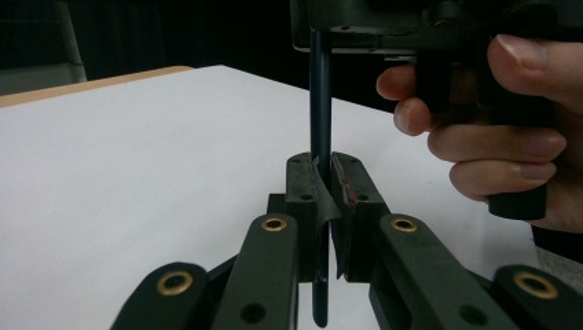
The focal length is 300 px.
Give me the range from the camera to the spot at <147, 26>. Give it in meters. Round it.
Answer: Looks like 1.96 m.
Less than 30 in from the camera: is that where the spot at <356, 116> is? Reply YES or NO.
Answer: YES.
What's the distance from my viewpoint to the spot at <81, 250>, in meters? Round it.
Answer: It's 0.17 m away.
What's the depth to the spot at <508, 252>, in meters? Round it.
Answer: 0.21 m.
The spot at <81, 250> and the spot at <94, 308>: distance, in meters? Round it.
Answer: Straight line: 0.04 m.
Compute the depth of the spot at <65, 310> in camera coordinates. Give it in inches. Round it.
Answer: It's about 6 in away.
